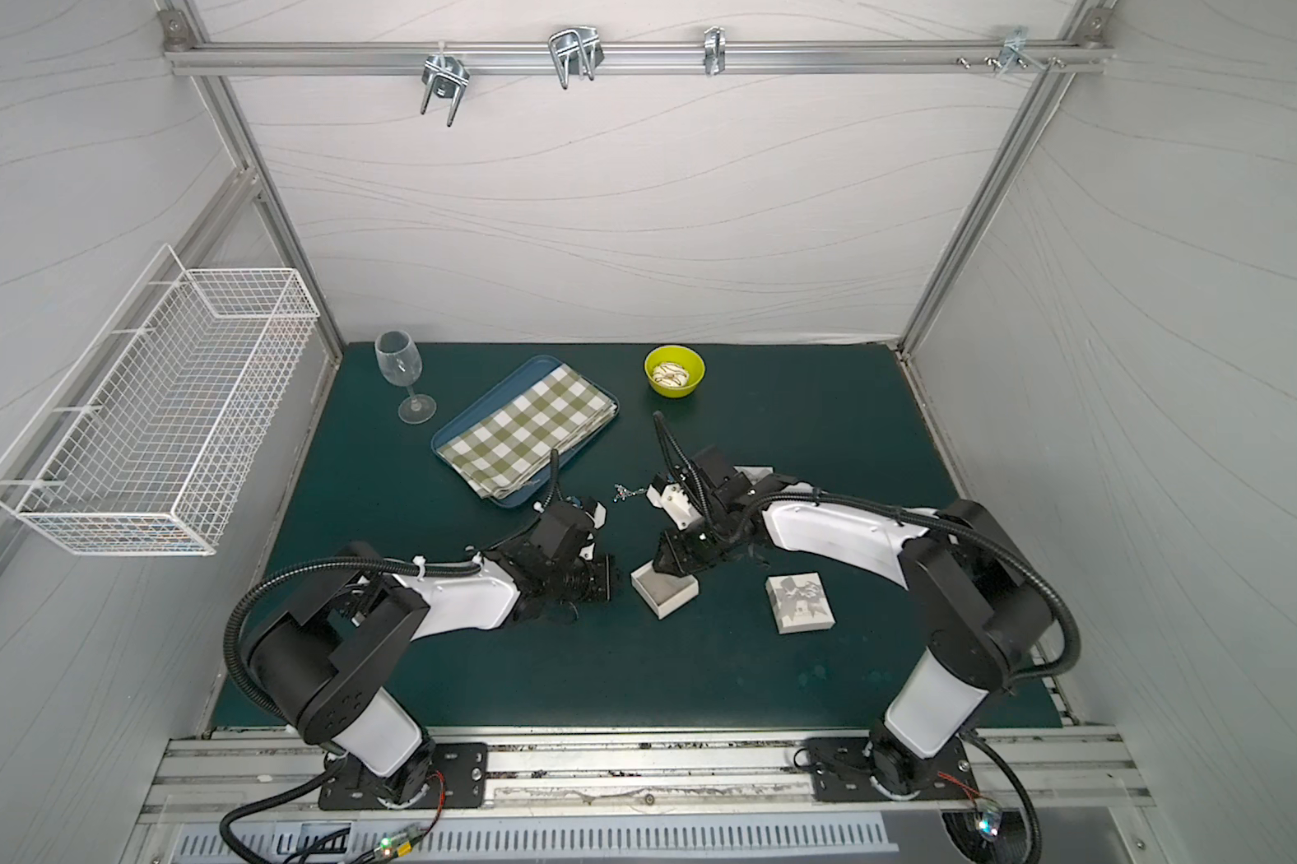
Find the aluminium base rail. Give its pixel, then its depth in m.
(197, 779), 0.764 m
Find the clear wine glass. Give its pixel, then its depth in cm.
(397, 356), 99.7 cm
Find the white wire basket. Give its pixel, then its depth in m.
(153, 439), 0.700 m
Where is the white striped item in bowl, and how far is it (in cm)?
(670, 373), 115.3 cm
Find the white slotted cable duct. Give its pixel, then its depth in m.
(300, 843), 0.731 m
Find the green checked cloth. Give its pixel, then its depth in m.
(514, 444), 1.077 m
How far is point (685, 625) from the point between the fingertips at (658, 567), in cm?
9.0
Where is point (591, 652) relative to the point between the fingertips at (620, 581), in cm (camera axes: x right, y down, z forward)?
-4.4, 8.5, -5.2
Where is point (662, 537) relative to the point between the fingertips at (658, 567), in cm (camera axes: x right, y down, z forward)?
-0.4, -6.6, -9.3
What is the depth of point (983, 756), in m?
0.716
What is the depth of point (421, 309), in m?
1.195
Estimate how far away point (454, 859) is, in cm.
70.6
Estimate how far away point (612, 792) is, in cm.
74.5
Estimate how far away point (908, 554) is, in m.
0.498
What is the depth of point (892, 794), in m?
0.733
